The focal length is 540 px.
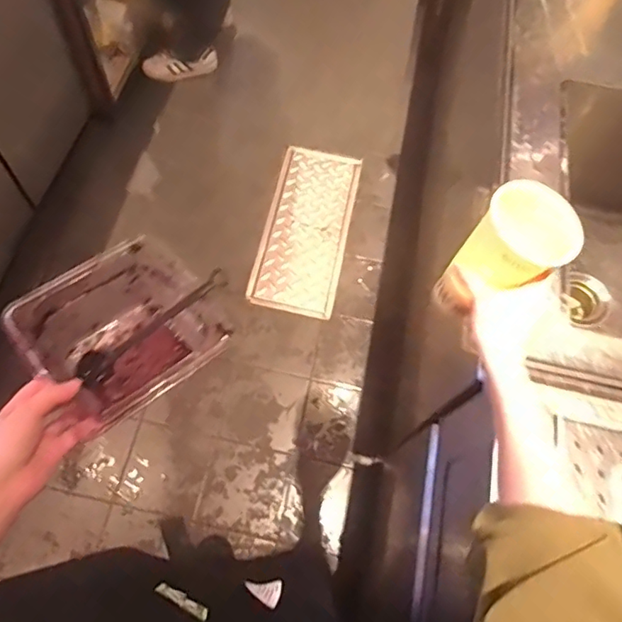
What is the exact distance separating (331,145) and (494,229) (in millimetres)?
1396

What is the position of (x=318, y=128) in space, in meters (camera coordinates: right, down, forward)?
(0.024, -0.631, 1.831)

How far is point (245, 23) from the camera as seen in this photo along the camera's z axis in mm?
1953

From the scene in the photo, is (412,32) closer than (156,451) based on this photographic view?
No

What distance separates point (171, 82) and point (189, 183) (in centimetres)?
34.4

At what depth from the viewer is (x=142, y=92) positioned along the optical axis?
5.730ft

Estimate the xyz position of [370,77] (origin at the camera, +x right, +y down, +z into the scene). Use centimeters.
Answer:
(21.6, -85.8, 194.0)

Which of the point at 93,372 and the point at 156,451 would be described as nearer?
the point at 93,372

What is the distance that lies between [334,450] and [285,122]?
43.65 inches

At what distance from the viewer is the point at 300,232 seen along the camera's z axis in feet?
5.36

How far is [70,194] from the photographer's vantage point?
1.69 m

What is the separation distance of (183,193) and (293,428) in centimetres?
91.2

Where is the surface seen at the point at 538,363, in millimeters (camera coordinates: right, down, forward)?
(273, 62, 665)

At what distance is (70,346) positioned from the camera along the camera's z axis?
59.5 cm

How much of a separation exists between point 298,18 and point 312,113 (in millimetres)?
466

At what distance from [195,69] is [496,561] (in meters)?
1.79

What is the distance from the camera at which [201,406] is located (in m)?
1.38

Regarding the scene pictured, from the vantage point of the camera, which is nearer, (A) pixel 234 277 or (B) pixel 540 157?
(B) pixel 540 157

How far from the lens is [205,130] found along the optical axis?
180.9 cm

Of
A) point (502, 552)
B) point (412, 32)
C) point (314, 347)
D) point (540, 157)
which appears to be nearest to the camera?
point (502, 552)

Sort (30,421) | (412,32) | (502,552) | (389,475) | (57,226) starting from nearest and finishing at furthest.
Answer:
(502,552) < (30,421) < (389,475) < (57,226) < (412,32)

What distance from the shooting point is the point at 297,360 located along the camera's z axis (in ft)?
4.74

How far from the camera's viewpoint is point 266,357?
4.714ft
